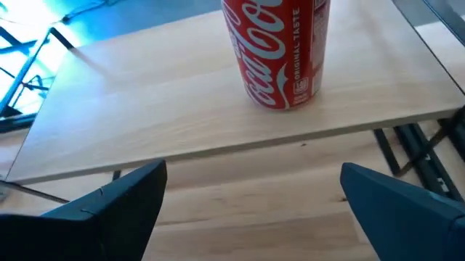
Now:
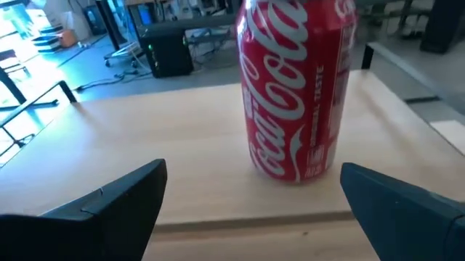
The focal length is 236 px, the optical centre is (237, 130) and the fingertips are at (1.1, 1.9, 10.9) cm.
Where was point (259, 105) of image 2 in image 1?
[245, 48]
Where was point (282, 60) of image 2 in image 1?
[259, 7]
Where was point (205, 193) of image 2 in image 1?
[209, 125]
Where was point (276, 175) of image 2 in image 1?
[268, 104]
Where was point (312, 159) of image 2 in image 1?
[298, 89]
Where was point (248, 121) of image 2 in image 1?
[238, 60]
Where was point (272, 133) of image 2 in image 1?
[260, 71]
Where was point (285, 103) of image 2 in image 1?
[267, 45]
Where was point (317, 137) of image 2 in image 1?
[301, 70]
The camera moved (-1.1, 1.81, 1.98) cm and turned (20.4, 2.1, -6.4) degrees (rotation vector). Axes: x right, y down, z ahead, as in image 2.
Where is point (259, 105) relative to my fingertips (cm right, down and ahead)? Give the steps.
In image 1: (245, 48)
Lens distortion: small
Corrected for the turn = (245, 48) rotated by (-20.4, -2.1, 6.4) degrees = (240, 136)
Disparity in y = 136 - 105 = 31 px
Pixels from centre = 136 - 130 = 6 px
Depth = (focal length * move down - pixels from centre * move ahead) / disparity = (236 * 1.81 - 6 * 1.98) / 31 = (427.16 - 11.88) / 31 = 415.28 / 31 = 13.4 cm
Right of the camera = (x - centre x) * depth / focal length = (259 - 237) * 13.4 / 236 = 1.2 cm
Down from the camera = (y - centre y) * depth / focal length = (105 - 130) * 13.4 / 236 = -1.4 cm
From the fingertips = (right, down, depth) - fingertips = (1.2, -1.4, 13.4) - (1.1, 1.9, 10.9) = (0.1, -3.3, 2.5) cm
Would the fingertips close on that exact spot? no
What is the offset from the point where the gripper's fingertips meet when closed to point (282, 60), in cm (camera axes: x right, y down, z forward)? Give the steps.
In image 1: (259, 7)
Lens distortion: small
Corrected for the turn = (259, 7) rotated by (-20.4, -2.1, 6.4) degrees = (256, 103)
Disparity in y = 103 - 60 = 43 px
Pixels from centre = 103 - 130 = -27 px
Depth = (focal length * move down - pixels from centre * move ahead) / disparity = (236 * 1.81 - (-27) * 1.98) / 43 = (427.16 - (-53.46)) / 43 = 480.62 / 43 = 11.2 cm
Right of the camera = (x - centre x) * depth / focal length = (282 - 237) * 11.2 / 236 = 2.1 cm
Down from the camera = (y - centre y) * depth / focal length = (60 - 130) * 11.2 / 236 = -3.3 cm
From the fingertips = (right, down, depth) - fingertips = (2.1, -3.3, 11.2) - (1.1, 1.9, 10.9) = (1.0, -5.2, 0.3) cm
Would the fingertips close on that exact spot? no
